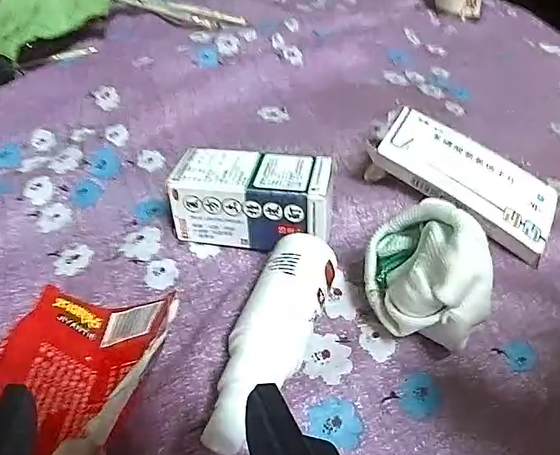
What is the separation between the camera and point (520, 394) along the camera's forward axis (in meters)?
0.196

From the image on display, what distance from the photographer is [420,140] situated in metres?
0.286

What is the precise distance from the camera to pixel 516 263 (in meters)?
0.262

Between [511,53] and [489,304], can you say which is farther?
[511,53]

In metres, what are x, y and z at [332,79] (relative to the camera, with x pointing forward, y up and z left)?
(0.420, 0.126, -0.050)

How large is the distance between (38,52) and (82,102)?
0.394 ft

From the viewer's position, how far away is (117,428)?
0.551 feet

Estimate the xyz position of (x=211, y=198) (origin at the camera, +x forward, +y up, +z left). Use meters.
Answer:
(0.234, 0.014, 0.032)

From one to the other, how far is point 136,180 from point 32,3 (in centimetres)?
27.9

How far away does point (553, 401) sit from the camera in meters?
0.194

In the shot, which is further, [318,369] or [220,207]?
[220,207]

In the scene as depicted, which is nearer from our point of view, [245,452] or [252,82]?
[245,452]

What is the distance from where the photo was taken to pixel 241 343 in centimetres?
18.0

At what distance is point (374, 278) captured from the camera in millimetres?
220

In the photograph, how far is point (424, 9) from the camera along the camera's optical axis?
650 mm

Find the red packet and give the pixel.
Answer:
(73, 376)

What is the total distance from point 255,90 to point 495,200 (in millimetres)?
205

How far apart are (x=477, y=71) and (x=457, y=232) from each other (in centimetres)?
37.0
